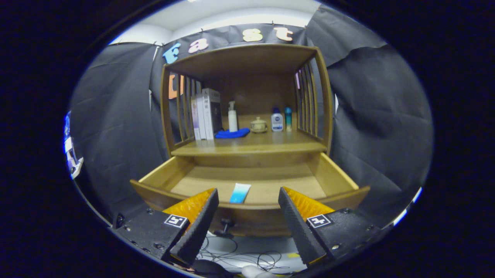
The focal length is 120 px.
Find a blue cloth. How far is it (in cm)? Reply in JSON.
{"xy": [226, 134], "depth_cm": 57.1}
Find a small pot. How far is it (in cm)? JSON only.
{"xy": [258, 124], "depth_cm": 60.3}
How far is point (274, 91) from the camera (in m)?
0.616
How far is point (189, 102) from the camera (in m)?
0.510
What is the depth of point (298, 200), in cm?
10.4
